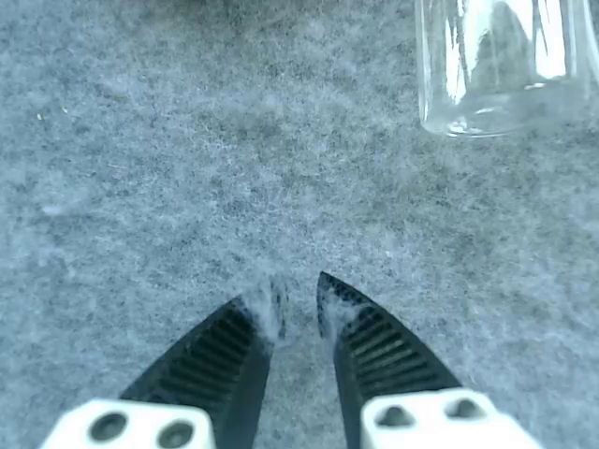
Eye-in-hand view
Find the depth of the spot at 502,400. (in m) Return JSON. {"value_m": 0.131}
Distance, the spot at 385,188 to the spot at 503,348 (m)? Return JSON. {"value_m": 0.062}
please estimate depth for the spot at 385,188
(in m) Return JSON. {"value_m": 0.135}
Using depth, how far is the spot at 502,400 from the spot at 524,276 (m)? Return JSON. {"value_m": 0.039}
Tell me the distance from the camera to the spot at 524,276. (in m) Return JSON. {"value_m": 0.133}
